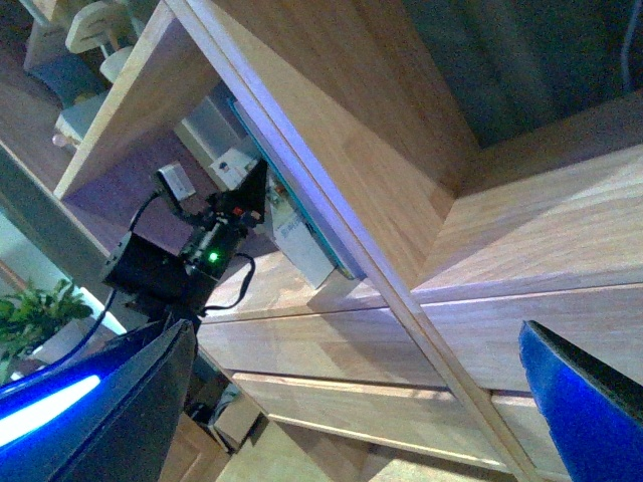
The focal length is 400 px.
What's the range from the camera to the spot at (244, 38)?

About 0.327 meters.

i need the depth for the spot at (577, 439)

Roughly 0.082 meters.

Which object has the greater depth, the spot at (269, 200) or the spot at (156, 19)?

The spot at (269, 200) lies farther out.

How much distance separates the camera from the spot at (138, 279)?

0.401 meters from the camera.

